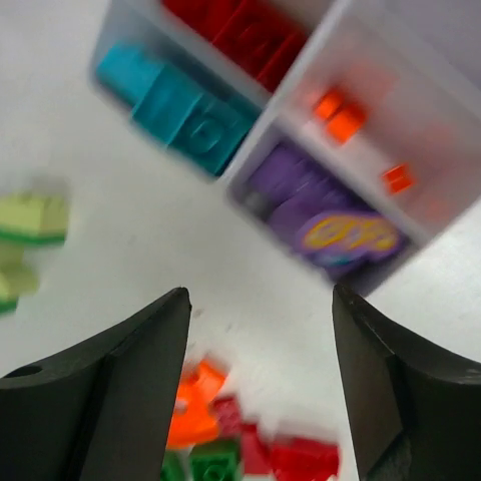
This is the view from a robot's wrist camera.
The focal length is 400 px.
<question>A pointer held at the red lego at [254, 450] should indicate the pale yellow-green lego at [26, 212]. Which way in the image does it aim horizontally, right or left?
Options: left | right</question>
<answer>left</answer>
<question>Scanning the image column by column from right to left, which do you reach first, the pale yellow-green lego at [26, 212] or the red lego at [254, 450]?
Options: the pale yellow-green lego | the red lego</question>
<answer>the red lego</answer>
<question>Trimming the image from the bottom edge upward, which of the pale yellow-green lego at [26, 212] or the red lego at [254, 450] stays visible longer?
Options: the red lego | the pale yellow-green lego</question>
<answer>the pale yellow-green lego</answer>
